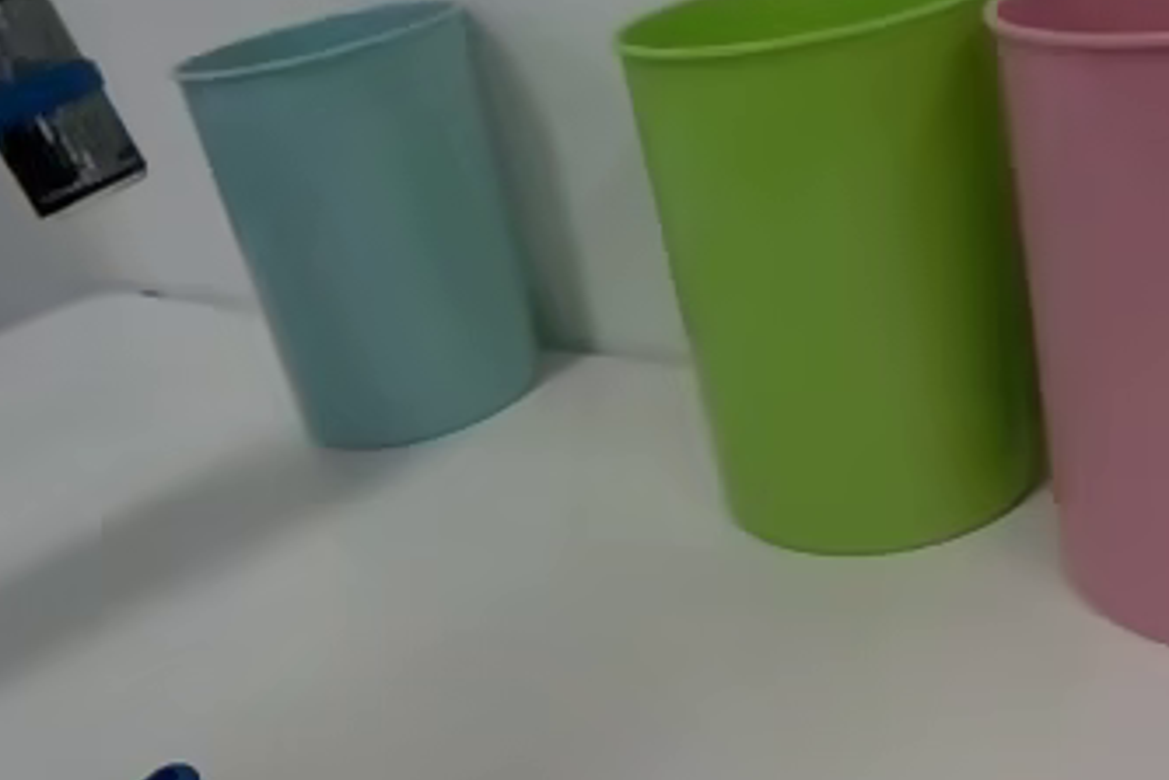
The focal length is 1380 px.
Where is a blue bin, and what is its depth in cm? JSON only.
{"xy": [365, 194], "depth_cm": 69.7}
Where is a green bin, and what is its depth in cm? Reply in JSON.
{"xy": [838, 208], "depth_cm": 50.0}
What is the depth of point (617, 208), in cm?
76.9
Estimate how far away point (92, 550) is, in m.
0.733
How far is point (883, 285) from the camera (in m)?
0.517
